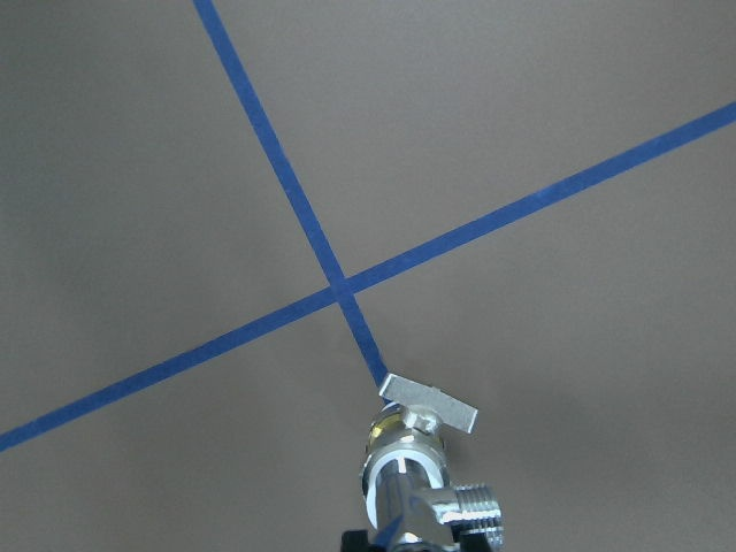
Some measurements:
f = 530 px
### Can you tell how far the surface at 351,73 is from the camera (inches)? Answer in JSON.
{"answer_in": 11.7}

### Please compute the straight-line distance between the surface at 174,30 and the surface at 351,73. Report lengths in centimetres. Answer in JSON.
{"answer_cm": 10.4}

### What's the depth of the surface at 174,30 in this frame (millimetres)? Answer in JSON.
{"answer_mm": 301}

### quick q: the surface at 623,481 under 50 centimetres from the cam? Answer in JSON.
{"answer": true}

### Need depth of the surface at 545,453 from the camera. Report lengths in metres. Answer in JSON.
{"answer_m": 0.306}

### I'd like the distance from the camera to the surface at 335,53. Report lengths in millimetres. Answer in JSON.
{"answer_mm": 296}

